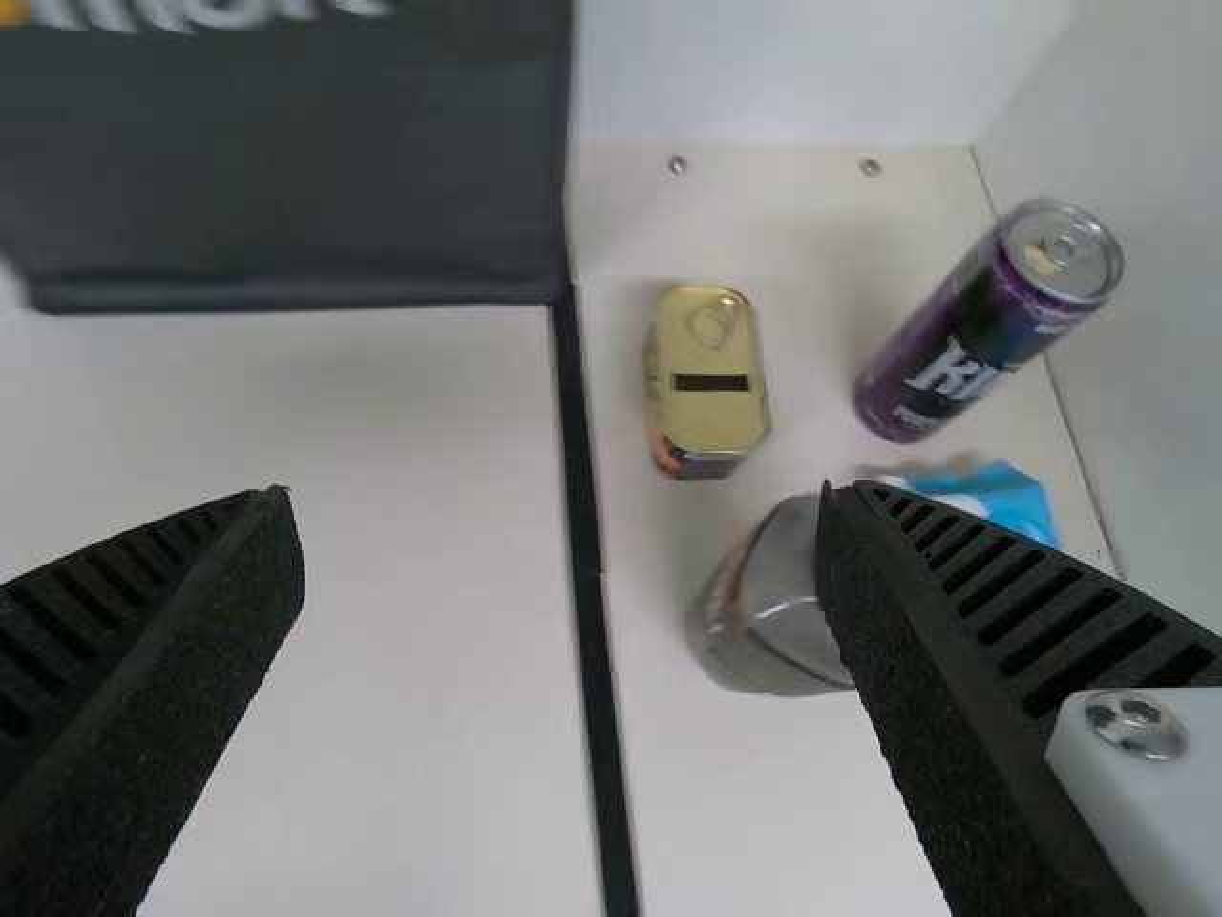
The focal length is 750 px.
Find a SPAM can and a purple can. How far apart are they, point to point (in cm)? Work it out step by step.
SPAM can: at (707, 405), depth ≈ 39.2 cm
Purple can: at (1045, 266), depth ≈ 32.0 cm
Difference in the image plane ≈ 14.8 cm
Depth difference = 39.2 - 32.0 = 7.2 cm
Distance = √(difference in the image plane² + depth difference²) = √(14.8² + 7.2²) = 16.5 cm
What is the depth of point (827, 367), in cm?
46.7
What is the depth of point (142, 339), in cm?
41.2
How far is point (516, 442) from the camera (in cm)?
42.0
